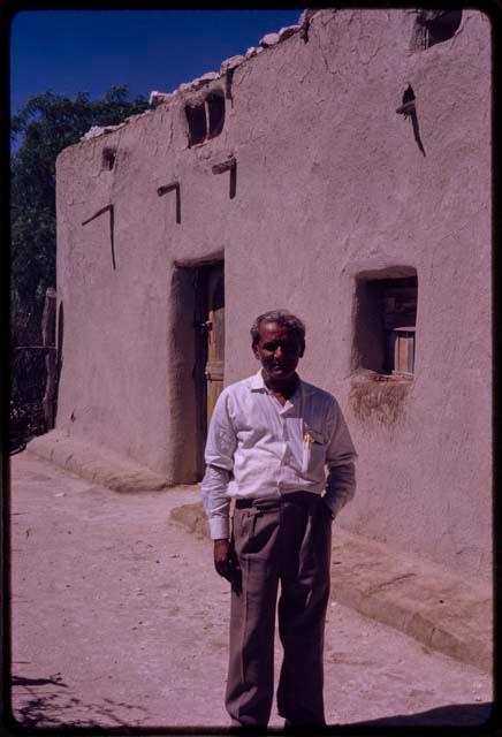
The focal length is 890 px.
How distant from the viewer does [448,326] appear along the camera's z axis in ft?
15.6

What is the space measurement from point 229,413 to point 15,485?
6.07 metres

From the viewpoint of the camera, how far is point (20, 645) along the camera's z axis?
14.2 ft

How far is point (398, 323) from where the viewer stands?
5535 millimetres

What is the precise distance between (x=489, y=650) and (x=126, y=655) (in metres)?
1.67

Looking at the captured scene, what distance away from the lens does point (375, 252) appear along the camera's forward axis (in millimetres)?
5355

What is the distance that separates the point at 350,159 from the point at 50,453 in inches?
232

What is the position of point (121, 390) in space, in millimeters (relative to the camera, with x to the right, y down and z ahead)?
(-1368, 237, 9352)

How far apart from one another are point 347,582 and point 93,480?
437 cm

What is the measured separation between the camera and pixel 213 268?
8133mm

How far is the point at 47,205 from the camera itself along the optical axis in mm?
20688

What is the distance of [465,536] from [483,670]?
2.95ft

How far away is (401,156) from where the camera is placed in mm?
5156

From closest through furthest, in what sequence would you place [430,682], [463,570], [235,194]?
[430,682] → [463,570] → [235,194]

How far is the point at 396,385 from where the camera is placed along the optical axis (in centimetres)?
527

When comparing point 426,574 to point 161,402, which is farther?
point 161,402

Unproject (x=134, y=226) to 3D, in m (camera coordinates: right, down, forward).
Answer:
(-1.20, -1.46, 9.12)

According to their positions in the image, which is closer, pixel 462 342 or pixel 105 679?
pixel 105 679

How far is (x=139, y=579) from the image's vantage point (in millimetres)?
5508

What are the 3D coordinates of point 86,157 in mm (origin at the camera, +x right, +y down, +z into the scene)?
(-1935, -2492, 10445)

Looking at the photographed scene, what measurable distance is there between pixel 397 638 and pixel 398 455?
1.20m

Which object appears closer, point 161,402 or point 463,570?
point 463,570

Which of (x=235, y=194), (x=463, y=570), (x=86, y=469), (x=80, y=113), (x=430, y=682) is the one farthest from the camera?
(x=80, y=113)
